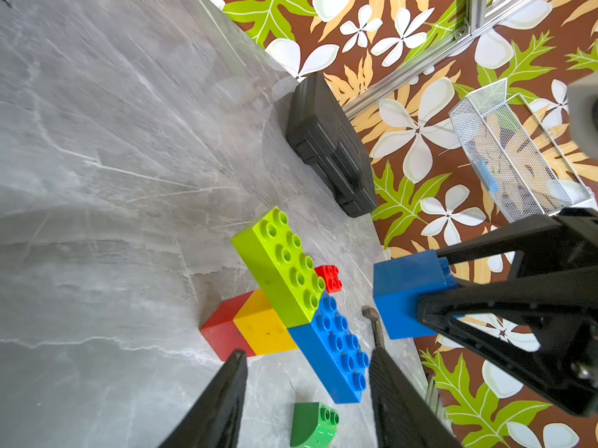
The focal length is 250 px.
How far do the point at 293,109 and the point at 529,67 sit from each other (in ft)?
1.835

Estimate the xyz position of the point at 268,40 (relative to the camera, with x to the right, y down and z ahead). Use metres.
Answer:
(-0.061, -0.346, 0.504)

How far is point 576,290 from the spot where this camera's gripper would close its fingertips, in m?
0.113

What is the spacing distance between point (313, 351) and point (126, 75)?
0.256 meters

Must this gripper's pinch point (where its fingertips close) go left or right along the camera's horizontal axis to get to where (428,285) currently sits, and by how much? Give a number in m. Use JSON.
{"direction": "right", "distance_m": 0.064}

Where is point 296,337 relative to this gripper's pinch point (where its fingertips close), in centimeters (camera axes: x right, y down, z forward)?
(-0.5, 1.7, 6.2)

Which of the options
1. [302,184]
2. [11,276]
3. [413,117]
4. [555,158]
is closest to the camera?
[11,276]

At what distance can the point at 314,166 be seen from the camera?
46.9cm

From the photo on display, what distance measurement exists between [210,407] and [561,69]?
0.823 metres

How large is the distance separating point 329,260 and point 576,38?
0.692 metres

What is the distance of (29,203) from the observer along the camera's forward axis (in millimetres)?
143

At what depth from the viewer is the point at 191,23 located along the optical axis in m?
0.319

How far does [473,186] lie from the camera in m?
0.598

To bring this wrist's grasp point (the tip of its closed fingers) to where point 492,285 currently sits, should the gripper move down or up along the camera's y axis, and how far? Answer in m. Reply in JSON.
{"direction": "up", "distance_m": 0.022}

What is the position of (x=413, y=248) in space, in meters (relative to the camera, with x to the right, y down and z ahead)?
(0.313, 0.061, 0.675)

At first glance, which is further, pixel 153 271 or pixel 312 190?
pixel 312 190

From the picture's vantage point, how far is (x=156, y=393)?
0.522 feet

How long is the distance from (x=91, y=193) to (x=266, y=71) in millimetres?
379

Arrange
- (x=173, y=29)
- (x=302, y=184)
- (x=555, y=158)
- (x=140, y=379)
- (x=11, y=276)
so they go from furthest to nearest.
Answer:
1. (x=555, y=158)
2. (x=302, y=184)
3. (x=173, y=29)
4. (x=140, y=379)
5. (x=11, y=276)

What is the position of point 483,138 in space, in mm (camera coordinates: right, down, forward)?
(371, -161, 489)

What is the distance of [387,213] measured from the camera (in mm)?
718

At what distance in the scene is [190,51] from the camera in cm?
29.9

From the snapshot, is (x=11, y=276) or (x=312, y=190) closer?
(x=11, y=276)

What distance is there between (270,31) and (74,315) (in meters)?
0.532

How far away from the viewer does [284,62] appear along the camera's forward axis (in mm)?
563

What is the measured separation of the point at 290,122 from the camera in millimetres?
429
